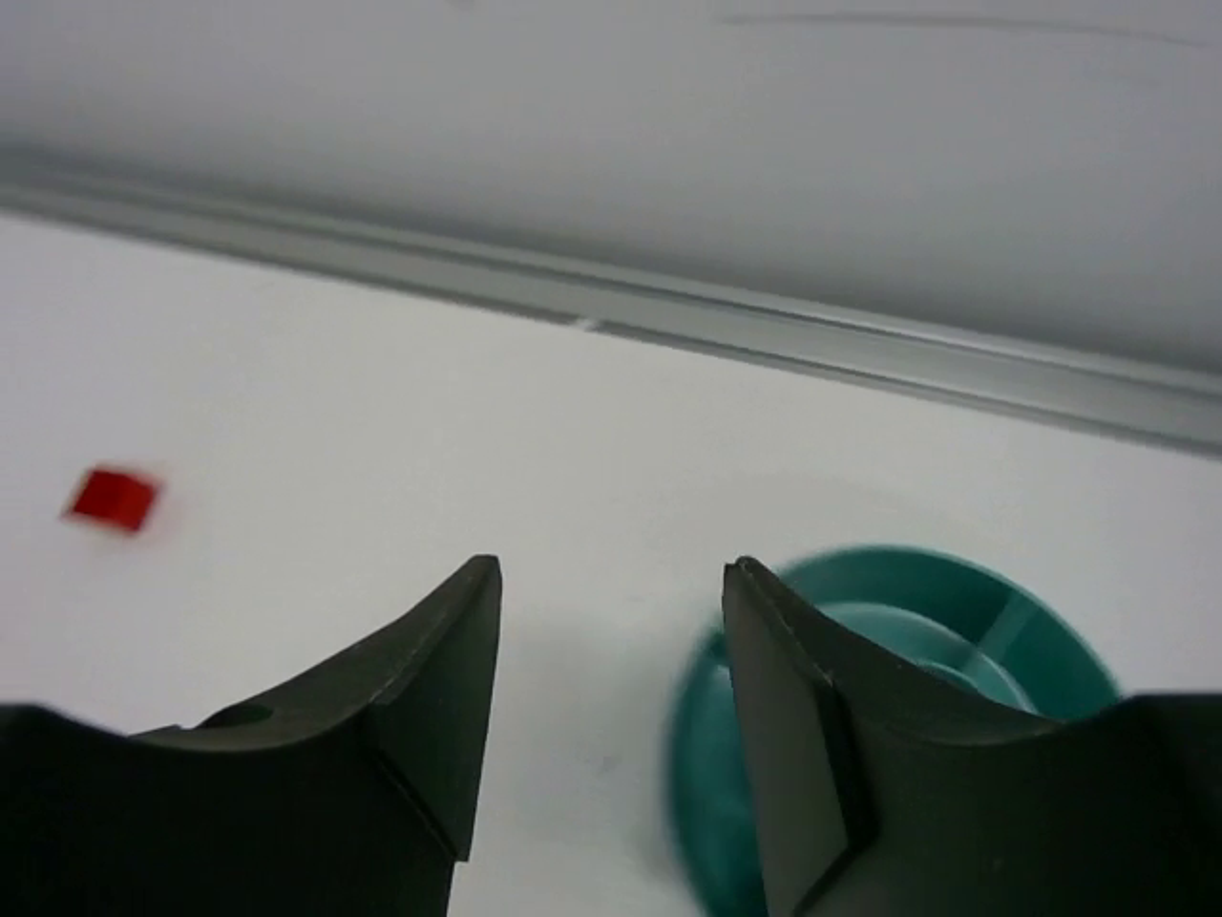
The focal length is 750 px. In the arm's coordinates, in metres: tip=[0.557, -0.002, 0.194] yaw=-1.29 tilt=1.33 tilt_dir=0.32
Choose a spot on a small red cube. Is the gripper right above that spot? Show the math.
Small red cube: at (117, 497)
Where the gripper would land: (684, 716)
Offset right in the image: about -0.304 m
Offset up in the image: about 0.124 m
Image right, in the arm's axes = (cos(yaw), sin(yaw)) = (cos(-1.29), sin(-1.29)) = (0.277, -0.961)
Image up, in the arm's axes = (-sin(yaw), cos(yaw)) = (0.961, 0.277)
Move = offset right * image right + offset up * image up = -0.304 * (0.277, -0.961) + 0.124 * (0.961, 0.277) = (0.035, 0.326) m
Target = tip + move = (0.557, -0.002) + (0.035, 0.326) = (0.592, 0.324) m
Distance to move = sqrt(0.035^2 + 0.326^2) = 0.328 m
Lined up (within 0.02 m)? 0.328 >= 0.02, so no
